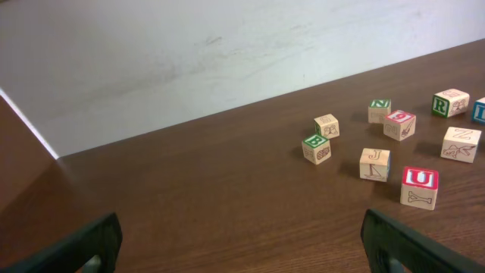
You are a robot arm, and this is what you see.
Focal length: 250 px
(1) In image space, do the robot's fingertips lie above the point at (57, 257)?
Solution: yes
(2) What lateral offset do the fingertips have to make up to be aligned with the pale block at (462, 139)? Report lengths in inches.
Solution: right by 10.3 inches
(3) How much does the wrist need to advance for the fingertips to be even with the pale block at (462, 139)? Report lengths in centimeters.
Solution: 18.8 centimeters
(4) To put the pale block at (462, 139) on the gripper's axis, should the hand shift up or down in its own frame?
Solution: down
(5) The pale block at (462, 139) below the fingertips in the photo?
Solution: no
